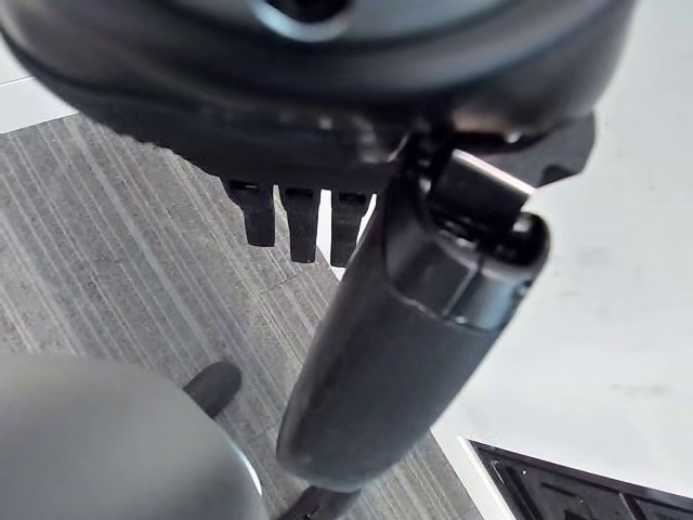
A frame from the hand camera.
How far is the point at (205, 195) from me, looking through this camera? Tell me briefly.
The point at (205, 195) sits about 64 centimetres away.
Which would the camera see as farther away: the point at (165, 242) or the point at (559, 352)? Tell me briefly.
I think the point at (165, 242).
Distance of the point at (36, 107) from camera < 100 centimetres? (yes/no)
Yes
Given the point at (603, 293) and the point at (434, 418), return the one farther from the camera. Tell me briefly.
The point at (603, 293) is more distant.
